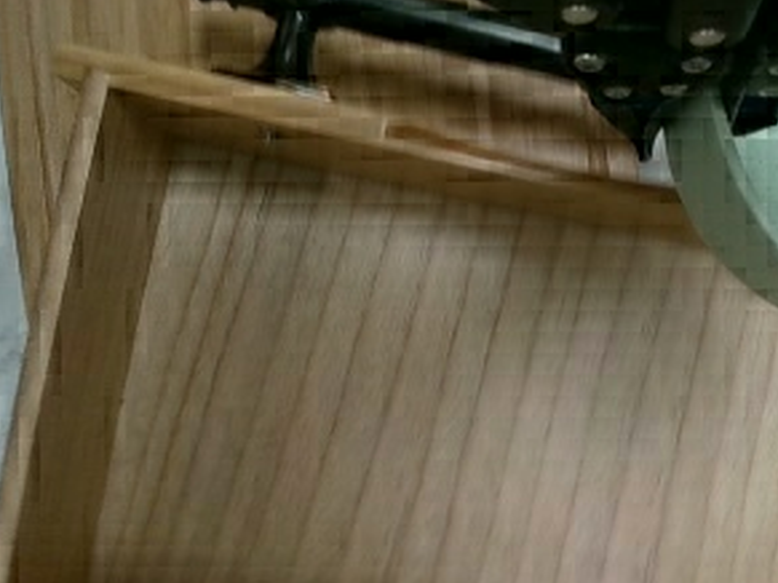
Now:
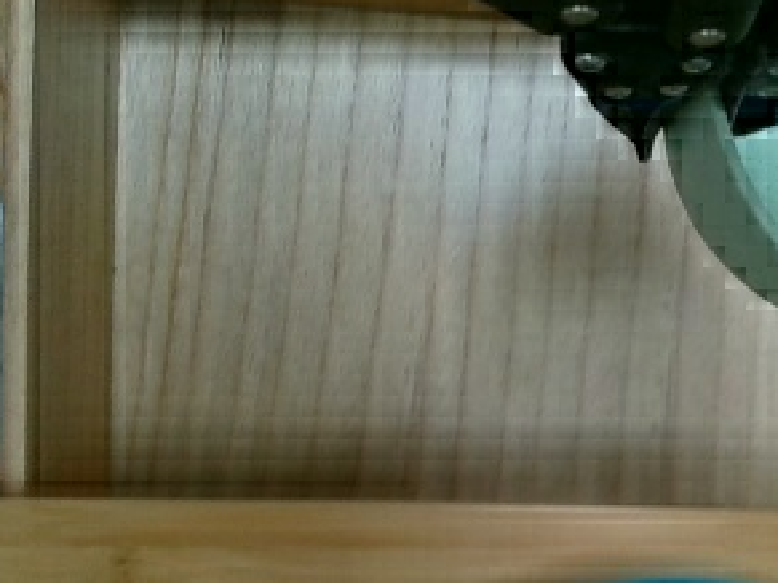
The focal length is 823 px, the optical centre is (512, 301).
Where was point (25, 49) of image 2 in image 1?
[73, 218]
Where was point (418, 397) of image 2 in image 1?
[393, 561]
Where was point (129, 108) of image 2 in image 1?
[164, 250]
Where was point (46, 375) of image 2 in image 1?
[38, 520]
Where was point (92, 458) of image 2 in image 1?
out of view
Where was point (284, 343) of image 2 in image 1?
[272, 492]
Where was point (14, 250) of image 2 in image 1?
[29, 406]
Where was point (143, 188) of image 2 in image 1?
[163, 327]
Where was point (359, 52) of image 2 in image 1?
[389, 223]
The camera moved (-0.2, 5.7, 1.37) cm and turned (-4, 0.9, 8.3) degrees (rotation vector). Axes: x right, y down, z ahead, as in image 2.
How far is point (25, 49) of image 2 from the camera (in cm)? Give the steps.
Same point in image 1: (73, 218)
Lens distortion: small
Without the rotation = (73, 218) rotated by (4, -0.9, -8.3) degrees = (41, 225)
Parallax in y = 225 - 49 = 176 px
Pixels from centre = 225 - 301 = -76 px
Depth = (focal length * move down - pixels from centre * move ahead) / parallax = (823 * 5.7 - (-76) * 1.37) / 176 = (4691.1 - (-104.12)) / 176 = 4795.22 / 176 = 27.2 cm
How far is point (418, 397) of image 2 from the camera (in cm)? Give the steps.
Same point in image 1: (393, 561)
Lens distortion: small
Without the rotation = (393, 561) rotated by (4, -0.9, -8.3) degrees = (416, 515)
Parallax in y = 515 - 397 = 118 px
Pixels from centre = 515 - 301 = 214 px
Depth = (focal length * move down - pixels from centre * move ahead) / parallax = (823 * 5.7 - 214 * 1.37) / 118 = (4691.1 - 293.18) / 118 = 4397.92 / 118 = 37.3 cm
